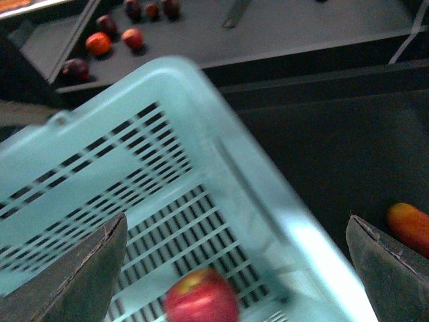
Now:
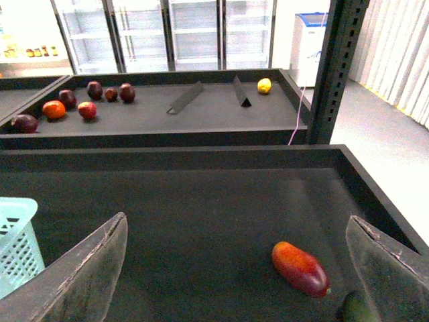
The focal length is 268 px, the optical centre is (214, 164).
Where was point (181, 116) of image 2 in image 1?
[242, 29]
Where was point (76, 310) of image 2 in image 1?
on the gripper
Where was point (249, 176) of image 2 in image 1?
[341, 109]
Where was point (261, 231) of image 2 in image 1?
[367, 186]
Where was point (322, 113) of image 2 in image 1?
out of view
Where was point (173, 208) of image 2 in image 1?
hidden
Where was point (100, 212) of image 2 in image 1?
hidden
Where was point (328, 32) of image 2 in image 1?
out of view
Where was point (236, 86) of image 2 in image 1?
out of view
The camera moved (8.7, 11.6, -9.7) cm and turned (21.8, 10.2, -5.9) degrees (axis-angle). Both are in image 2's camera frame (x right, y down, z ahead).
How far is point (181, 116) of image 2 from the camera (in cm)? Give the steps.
Match in image 1: (242, 29)
Lens distortion: small
Without the rotation = (242, 29) rotated by (-21.8, -10.2, 5.9) degrees = (201, 142)
Disparity in y = 142 - 116 = 26 px
Pixels from centre = 142 - 164 = -22 px
Depth = (focal length × move down - pixels from centre × move ahead) / disparity = (268 × 11.6 - (-22) × (-9.7)) / 26 = (3108.8 - 213.4) / 26 = 2895.4 / 26 = 111.4 cm
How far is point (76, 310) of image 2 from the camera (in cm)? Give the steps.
Match in image 1: it moves with the camera, so can't triangulate
Estimated depth ≈ 6.8 cm
